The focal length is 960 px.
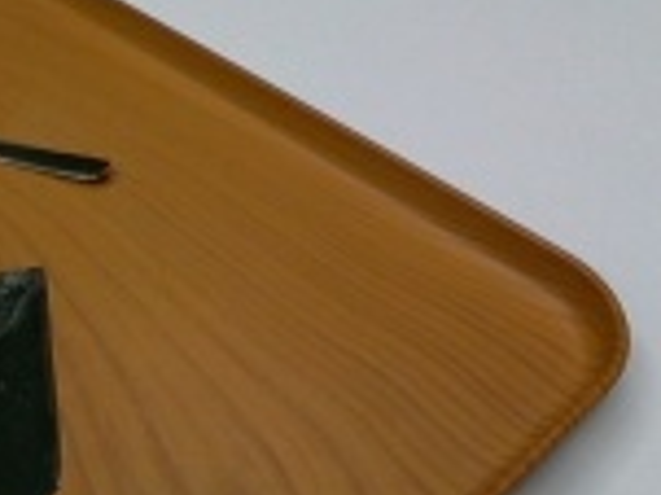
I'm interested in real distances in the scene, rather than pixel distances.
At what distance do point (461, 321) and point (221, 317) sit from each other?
0.205 ft

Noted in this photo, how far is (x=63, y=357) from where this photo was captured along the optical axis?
0.236 metres

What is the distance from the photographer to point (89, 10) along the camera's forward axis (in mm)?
368

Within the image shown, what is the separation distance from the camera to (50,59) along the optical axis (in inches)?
13.58

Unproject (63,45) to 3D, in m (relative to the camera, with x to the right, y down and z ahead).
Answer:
(-0.096, -0.073, 0.353)

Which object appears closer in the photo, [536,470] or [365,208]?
[536,470]

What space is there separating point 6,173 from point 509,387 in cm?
16.3

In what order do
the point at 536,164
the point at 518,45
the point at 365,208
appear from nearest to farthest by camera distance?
1. the point at 365,208
2. the point at 536,164
3. the point at 518,45

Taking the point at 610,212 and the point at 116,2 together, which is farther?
the point at 116,2

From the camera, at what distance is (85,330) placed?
0.796 ft

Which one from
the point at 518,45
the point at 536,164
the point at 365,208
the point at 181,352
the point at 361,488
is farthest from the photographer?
the point at 518,45

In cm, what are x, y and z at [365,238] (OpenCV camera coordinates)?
(1.1, -0.3, 27.4)

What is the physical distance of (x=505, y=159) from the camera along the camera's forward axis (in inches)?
12.38

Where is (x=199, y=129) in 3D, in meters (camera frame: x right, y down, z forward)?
(-0.042, -0.039, 0.314)

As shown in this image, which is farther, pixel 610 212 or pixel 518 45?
pixel 518 45

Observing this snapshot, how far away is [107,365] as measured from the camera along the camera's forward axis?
23.3 cm

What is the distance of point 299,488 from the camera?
20.8 centimetres

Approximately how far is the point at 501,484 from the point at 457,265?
3.15 inches

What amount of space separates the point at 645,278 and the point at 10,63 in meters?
0.228

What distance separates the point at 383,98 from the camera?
0.341 metres

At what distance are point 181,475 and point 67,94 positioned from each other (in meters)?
0.166

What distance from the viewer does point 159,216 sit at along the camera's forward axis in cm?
27.9

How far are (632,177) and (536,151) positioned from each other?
3.3 cm
